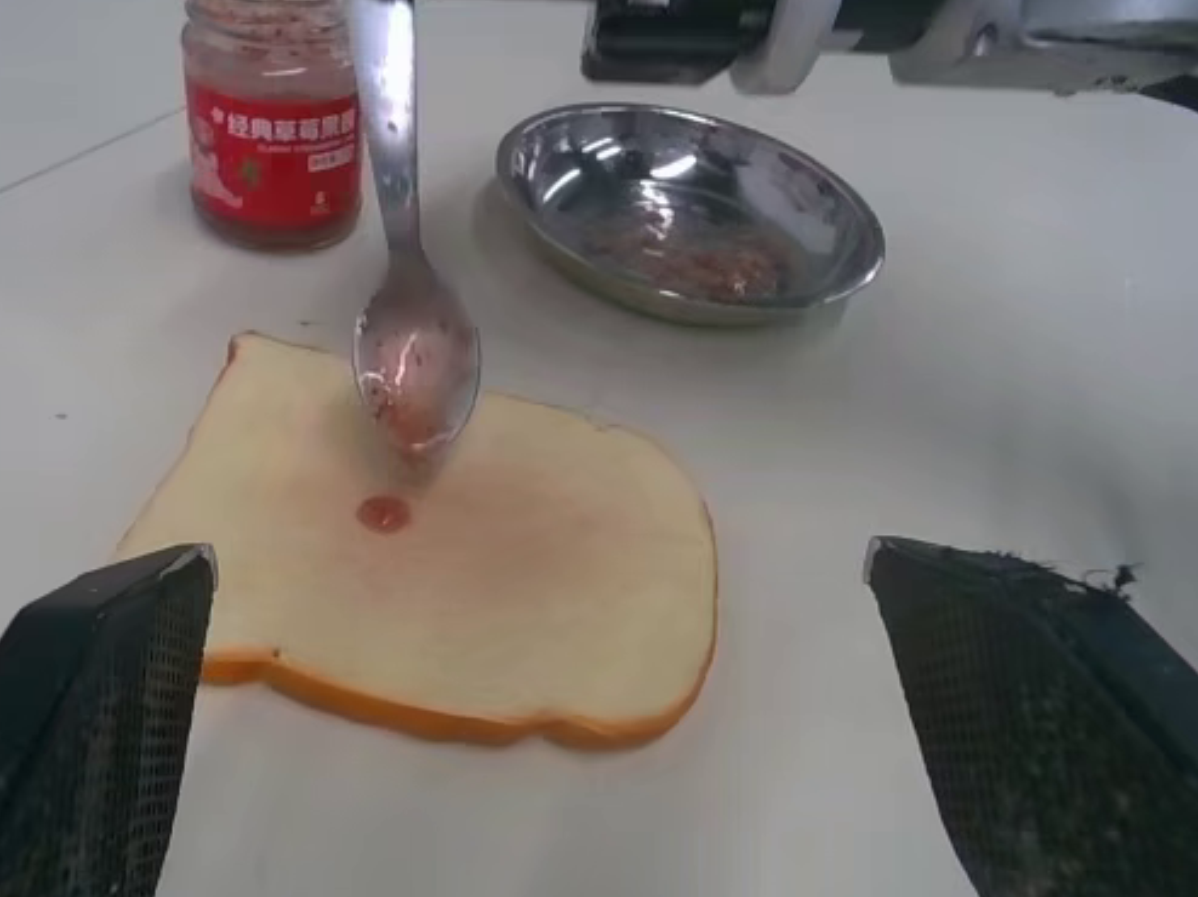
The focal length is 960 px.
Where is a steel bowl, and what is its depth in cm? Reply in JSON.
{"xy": [689, 204], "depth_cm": 36.3}
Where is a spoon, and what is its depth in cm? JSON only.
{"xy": [411, 263], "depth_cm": 21.4}
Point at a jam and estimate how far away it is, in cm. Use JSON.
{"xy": [270, 103], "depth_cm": 27.9}
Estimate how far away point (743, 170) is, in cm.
36.8
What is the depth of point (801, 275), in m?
0.33
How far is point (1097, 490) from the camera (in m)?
0.28
